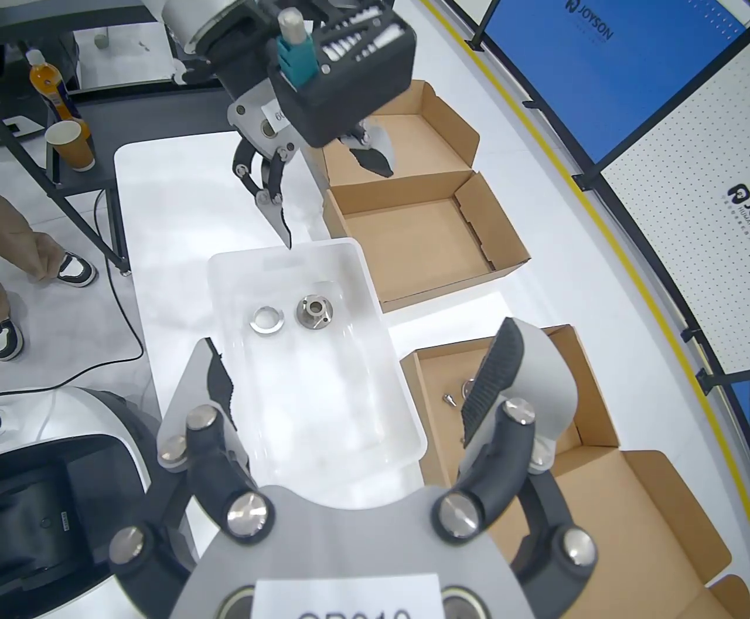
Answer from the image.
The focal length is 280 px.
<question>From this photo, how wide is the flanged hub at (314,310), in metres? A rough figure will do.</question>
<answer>Just about 0.05 m.</answer>
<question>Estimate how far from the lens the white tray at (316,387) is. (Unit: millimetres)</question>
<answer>Depth: 400 mm.</answer>
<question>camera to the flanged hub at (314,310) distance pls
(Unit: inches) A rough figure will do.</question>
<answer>Close to 17 in.</answer>
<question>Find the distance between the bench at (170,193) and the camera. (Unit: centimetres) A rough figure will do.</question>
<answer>Looks like 44 cm.</answer>
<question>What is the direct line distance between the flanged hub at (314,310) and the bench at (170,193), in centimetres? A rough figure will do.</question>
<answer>About 30 cm apart.</answer>
